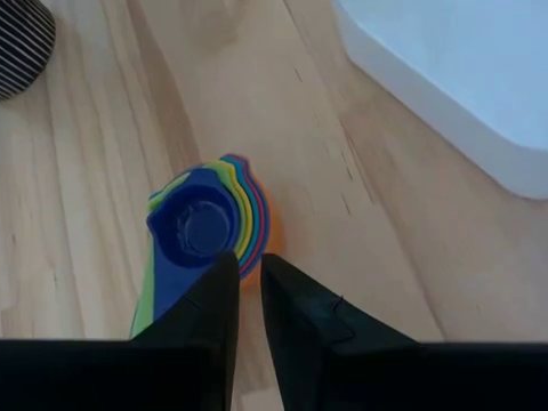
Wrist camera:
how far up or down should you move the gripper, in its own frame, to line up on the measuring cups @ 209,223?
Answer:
down 2.8 cm
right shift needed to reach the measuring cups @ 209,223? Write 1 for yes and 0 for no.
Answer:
0
